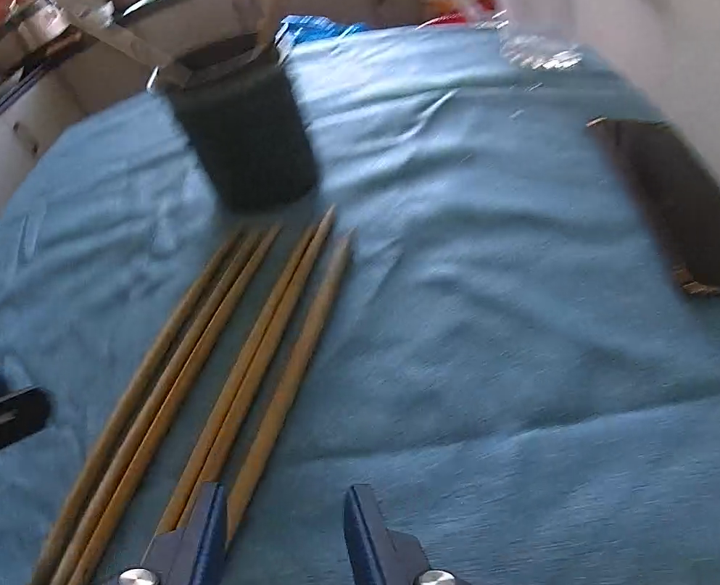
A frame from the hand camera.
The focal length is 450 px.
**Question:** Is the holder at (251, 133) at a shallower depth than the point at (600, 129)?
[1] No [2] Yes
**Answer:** 2

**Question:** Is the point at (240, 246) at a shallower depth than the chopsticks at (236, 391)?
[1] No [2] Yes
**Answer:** 1

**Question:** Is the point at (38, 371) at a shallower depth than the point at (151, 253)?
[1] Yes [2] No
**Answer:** 1

